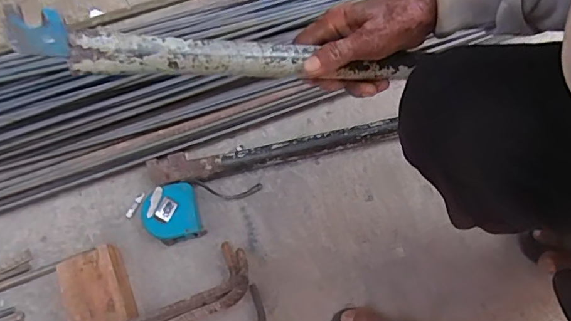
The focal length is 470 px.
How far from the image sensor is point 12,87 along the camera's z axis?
0.70m

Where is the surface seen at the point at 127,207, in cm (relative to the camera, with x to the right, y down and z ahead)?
(-23.2, 7.0, 69.6)

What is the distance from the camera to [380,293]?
0.65 metres

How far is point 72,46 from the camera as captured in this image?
1.196ft

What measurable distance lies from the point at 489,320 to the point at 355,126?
0.33 meters

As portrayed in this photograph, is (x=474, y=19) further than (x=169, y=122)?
No

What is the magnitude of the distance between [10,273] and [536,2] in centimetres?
72.2

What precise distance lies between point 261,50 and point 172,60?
0.261 ft

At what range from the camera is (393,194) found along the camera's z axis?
2.260ft

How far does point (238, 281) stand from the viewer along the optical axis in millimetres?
591

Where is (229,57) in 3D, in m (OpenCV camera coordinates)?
(-0.047, -0.088, 0.408)

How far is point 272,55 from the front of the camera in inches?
16.66

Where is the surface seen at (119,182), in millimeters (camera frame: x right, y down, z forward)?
(-250, 34, 718)

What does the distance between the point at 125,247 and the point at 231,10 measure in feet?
1.30

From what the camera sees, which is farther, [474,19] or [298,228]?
[298,228]

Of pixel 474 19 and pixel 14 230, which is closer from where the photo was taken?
pixel 474 19

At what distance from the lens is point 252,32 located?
73.3 centimetres

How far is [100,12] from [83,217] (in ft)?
1.15

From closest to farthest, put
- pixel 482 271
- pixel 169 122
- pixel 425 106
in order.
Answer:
1. pixel 425 106
2. pixel 482 271
3. pixel 169 122

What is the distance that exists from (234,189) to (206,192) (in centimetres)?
4.2

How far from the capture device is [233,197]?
702mm

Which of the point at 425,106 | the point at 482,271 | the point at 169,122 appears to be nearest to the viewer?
the point at 425,106

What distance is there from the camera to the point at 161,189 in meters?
0.67
